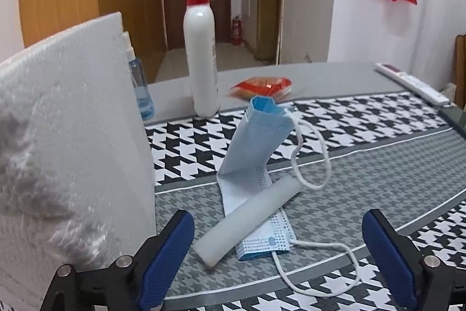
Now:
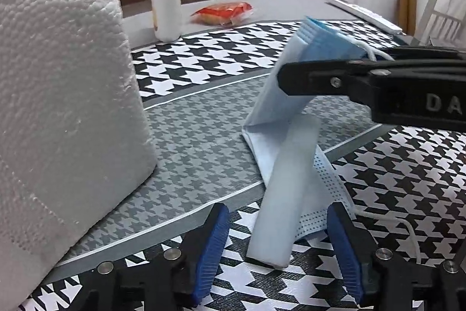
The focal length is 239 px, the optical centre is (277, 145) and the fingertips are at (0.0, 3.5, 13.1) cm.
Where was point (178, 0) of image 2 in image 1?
[212, 76]
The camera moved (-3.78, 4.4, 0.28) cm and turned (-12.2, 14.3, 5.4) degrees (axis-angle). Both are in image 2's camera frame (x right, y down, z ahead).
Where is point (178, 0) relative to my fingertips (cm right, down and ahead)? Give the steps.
Match in image 1: (212, 76)
Lens distortion: too large to triangulate
Estimated depth: about 22.9 cm
Right of the camera: about -11.8 cm
Down from the camera: about -17.3 cm
Offset = (right, down, depth) - fingertips = (-11.8, -17.3, 22.9) - (0.0, 3.5, 13.1) = (-11.8, -20.8, 9.8) cm
Would closing now pinch that exact spot? no
